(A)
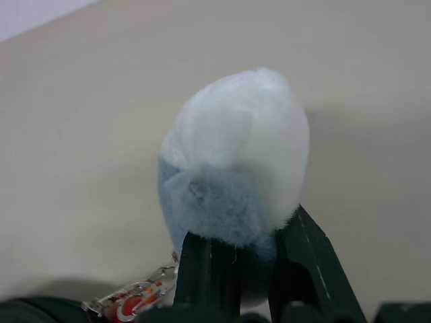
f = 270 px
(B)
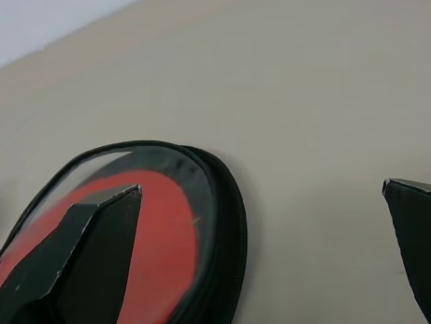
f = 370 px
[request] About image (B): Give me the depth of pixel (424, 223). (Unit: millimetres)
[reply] 84mm
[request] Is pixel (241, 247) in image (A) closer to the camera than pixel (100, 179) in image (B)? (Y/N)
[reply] Y
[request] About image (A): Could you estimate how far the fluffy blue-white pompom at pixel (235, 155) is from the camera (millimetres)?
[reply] 64mm
